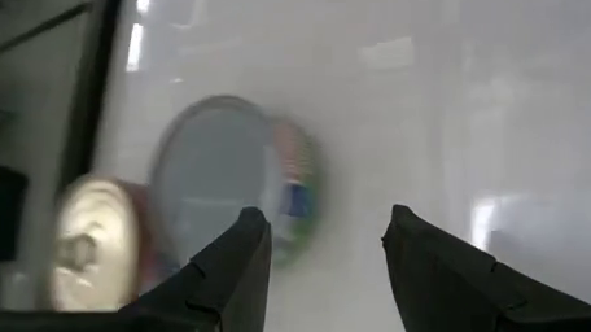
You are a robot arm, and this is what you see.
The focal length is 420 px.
**Question:** What is the distance between the camera and the point at (57, 29)?
**Answer:** 244cm

**Question:** Tell me the distance between the camera and the point at (39, 0).
**Answer:** 269cm

**Question:** Guess how far the point at (579, 153) is from the lens.
**Answer:** 14cm

**Question:** Depth-wise, which is further back, the point at (158, 191) or the point at (543, 275)?
**Answer:** the point at (158, 191)

**Question:** Looking at this photo, is the point at (68, 34) or the point at (340, 77) farther from where the picture was taken?
**Answer:** the point at (68, 34)

**Question:** If I drew a straight line from the point at (68, 34) to the point at (39, 0), how long would it be?
**Answer:** 62cm

